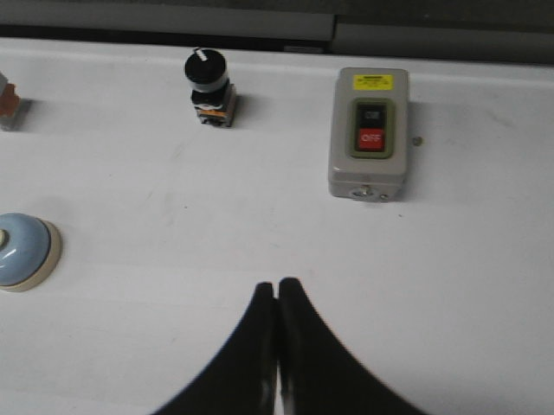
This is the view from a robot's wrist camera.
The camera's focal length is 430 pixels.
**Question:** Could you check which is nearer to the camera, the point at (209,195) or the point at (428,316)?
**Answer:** The point at (428,316).

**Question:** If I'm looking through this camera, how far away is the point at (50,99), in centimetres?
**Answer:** 42.5 cm.

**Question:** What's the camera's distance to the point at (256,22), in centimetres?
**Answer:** 41.2 cm.

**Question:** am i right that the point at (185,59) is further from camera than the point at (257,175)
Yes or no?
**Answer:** Yes.

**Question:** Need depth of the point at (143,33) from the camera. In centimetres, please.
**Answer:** 44.6 cm.

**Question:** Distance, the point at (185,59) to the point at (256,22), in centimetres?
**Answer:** 8.1 cm.

